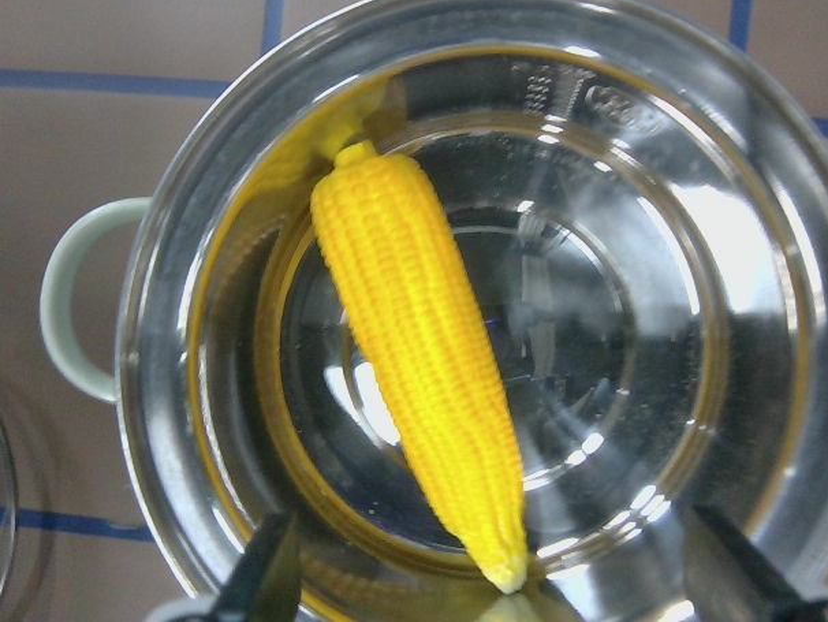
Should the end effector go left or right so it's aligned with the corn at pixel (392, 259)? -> Left, I think.
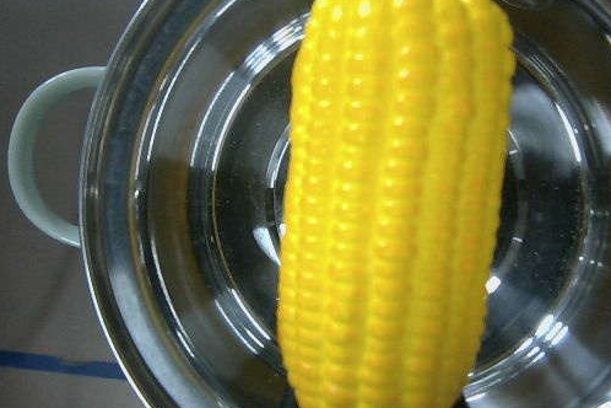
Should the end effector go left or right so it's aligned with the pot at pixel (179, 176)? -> Left, I think.
